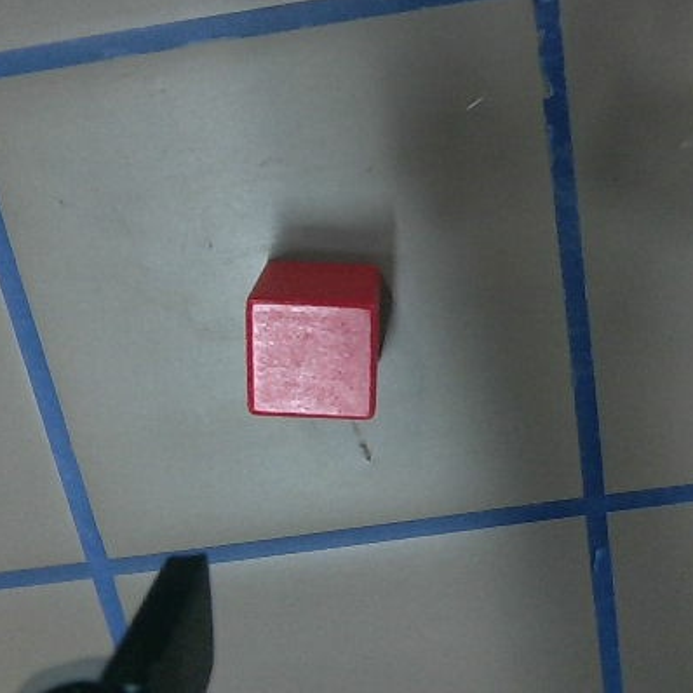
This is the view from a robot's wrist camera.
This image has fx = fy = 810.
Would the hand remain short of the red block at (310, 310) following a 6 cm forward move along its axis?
yes

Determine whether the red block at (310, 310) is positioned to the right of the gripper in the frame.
no

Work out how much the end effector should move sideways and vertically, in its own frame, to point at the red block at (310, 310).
left by 4.2 cm, up by 3.0 cm

